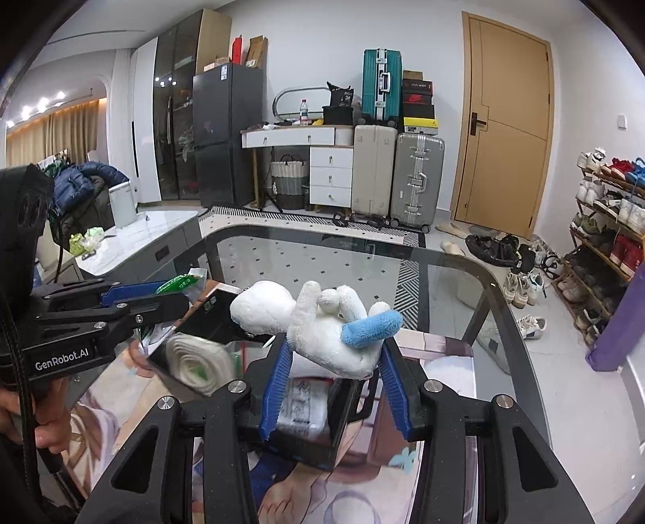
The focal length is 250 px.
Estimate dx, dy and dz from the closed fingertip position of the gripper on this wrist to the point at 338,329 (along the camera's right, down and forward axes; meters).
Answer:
(0.001, -0.012, -0.009)

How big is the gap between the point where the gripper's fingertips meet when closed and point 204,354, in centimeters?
11.3

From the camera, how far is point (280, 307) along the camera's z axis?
13.3 cm

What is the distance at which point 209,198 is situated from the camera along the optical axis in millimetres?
2174

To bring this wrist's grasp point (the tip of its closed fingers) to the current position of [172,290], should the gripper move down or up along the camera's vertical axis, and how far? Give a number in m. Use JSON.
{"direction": "up", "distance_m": 0.029}

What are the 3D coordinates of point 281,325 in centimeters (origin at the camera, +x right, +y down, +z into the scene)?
(-2.8, 2.4, 12.9)

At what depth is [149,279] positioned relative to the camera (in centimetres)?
39.5

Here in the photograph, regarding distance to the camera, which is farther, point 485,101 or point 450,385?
point 485,101

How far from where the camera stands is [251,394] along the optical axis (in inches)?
2.99

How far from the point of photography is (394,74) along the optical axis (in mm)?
1257

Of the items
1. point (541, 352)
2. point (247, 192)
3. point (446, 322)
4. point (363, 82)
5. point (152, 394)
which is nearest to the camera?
point (152, 394)

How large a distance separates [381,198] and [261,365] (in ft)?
6.04

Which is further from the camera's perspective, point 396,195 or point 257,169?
point 257,169

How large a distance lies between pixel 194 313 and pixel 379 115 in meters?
1.79

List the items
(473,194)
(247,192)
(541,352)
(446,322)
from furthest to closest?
(247,192)
(473,194)
(541,352)
(446,322)

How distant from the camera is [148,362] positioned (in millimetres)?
164

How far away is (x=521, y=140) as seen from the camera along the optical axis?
1465mm

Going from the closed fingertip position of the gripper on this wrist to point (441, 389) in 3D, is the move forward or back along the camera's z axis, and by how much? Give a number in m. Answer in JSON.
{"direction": "back", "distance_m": 0.057}

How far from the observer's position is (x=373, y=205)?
1827mm

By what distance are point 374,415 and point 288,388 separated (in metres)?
0.10

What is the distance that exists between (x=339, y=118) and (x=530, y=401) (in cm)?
194.2

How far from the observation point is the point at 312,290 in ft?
0.41

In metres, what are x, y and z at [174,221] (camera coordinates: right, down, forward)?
(-0.729, -0.268, 0.934)

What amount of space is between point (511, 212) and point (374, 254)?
83.82 inches

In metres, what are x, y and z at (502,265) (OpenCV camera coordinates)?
(0.698, -0.063, 0.868)

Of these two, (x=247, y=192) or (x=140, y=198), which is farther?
(x=140, y=198)

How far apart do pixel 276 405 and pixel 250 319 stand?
6.2 cm
